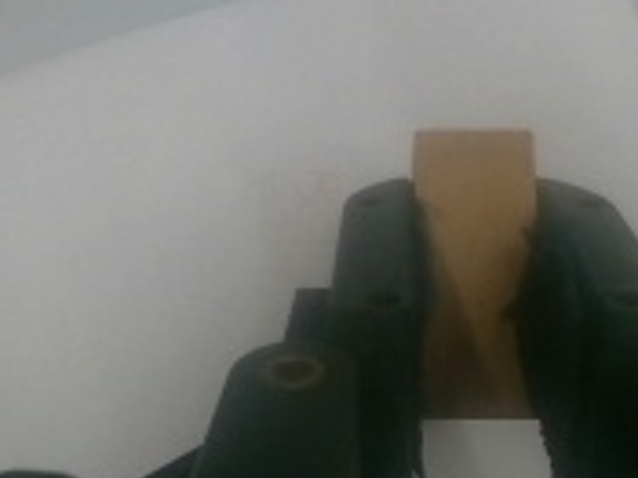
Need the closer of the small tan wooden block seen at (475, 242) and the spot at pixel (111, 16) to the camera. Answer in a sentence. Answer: Between the small tan wooden block seen at (475, 242) and the spot at pixel (111, 16), the one more in the foreground is the small tan wooden block seen at (475, 242).
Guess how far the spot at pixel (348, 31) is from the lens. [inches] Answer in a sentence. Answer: Looking through the camera, the spot at pixel (348, 31) is about 6 in away.
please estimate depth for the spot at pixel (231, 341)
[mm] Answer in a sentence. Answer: Along the camera's viewing axis, the spot at pixel (231, 341) is 128 mm out.
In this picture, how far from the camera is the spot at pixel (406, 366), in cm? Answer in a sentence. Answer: The camera is separated from the spot at pixel (406, 366) by 8 cm.
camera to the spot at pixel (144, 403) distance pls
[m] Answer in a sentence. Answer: The range from the camera to the spot at pixel (144, 403) is 0.13 m.
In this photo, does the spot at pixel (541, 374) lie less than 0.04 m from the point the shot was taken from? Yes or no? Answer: no
